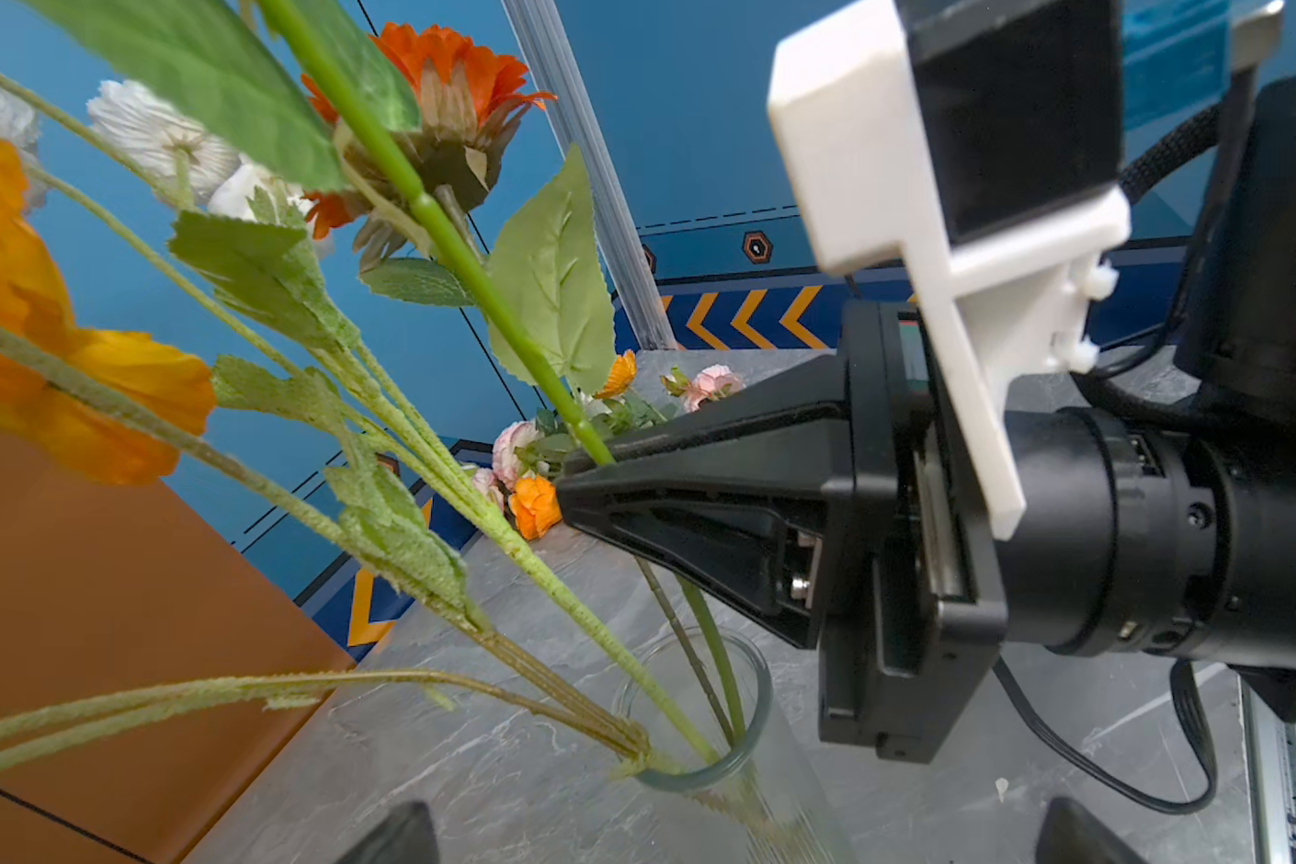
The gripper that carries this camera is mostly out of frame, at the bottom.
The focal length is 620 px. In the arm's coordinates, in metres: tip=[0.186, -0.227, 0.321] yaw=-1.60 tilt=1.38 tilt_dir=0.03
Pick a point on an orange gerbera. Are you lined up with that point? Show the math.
Orange gerbera: at (463, 81)
Spot straight below the gripper: below the picture
Offset right in the picture ≈ -0.082 m
Offset up in the picture ≈ 0.238 m
Picture right, in the arm's axes = (cos(yaw), sin(yaw)) = (cos(-1.60), sin(-1.60)) = (-0.029, -1.000)
Picture up, in the arm's axes = (-sin(yaw), cos(yaw)) = (1.000, -0.029)
Move = offset right × picture right + offset up × picture up = -0.082 × (-0.029, -1.000) + 0.238 × (1.000, -0.029) = (0.240, 0.075) m
Goal = tip + move = (0.186, -0.227) + (0.240, 0.075) = (0.426, -0.152) m
Distance to move = √(0.240² + 0.075²) = 0.251 m
Lined up (within 0.02 m)? 0.251 ≥ 0.02, so no
